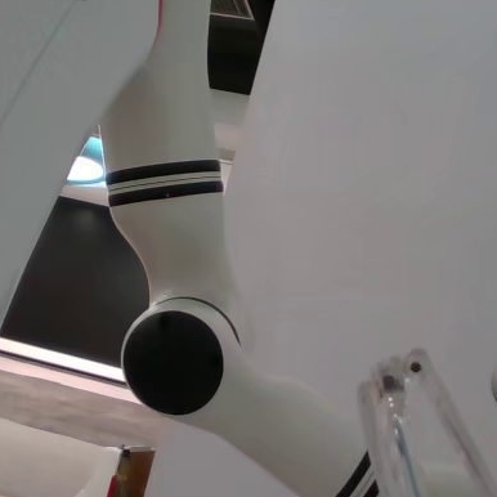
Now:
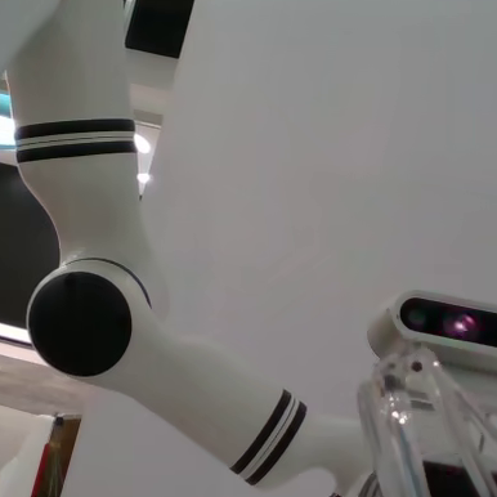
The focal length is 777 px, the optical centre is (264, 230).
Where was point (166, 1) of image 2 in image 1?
[232, 40]
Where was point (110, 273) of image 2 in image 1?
[201, 312]
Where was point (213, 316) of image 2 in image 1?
[287, 352]
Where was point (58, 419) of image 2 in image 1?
[125, 451]
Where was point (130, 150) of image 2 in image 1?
[217, 189]
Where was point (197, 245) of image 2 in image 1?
[271, 281]
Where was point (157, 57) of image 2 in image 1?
[219, 93]
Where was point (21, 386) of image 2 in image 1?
[86, 418]
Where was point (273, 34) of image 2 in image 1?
[345, 71]
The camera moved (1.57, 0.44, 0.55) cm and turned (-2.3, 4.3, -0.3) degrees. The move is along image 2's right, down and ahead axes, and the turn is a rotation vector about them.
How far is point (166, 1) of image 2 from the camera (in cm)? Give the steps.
In image 1: (232, 40)
Lens distortion: small
With the camera's turn undone = (232, 40) rotated by (2.3, -4.3, 0.3) degrees = (174, 5)
Parallax in x = 174 − 166 = 8 px, too small to triangulate
Depth ≈ 436.8 cm
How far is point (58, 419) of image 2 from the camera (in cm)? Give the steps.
In image 1: (125, 451)
Lens distortion: small
With the camera's turn undone = (125, 451) rotated by (2.3, -4.3, 0.3) degrees = (65, 420)
Parallax in x = 65 − 58 = 7 px, too small to triangulate
Depth ≈ 213.6 cm
